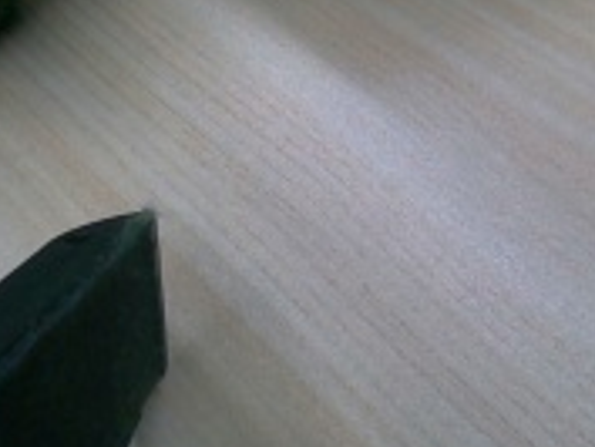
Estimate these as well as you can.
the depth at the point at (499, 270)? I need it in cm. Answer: Around 10.6 centimeters.
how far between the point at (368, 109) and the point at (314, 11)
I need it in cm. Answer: They're about 2.4 centimeters apart.
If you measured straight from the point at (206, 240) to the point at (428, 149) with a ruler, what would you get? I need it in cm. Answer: It's about 3.8 centimeters.
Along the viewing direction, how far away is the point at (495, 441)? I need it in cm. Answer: 9.5 centimeters, roughly.
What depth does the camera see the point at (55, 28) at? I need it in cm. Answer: Looks like 13.7 centimeters.
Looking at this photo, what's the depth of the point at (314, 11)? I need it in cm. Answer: That's 13.2 centimeters.
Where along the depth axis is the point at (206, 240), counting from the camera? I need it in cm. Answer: 11.4 centimeters or so.
